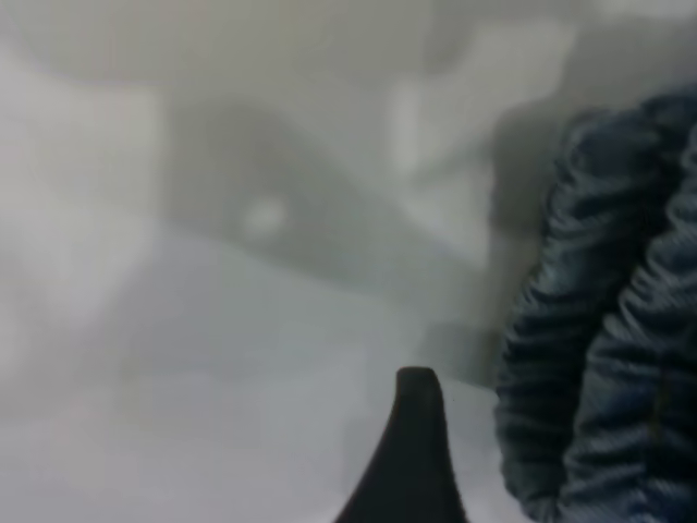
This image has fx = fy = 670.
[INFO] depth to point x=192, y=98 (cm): 13.0
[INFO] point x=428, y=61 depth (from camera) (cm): 13.8
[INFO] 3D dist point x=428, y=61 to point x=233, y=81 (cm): 4.0
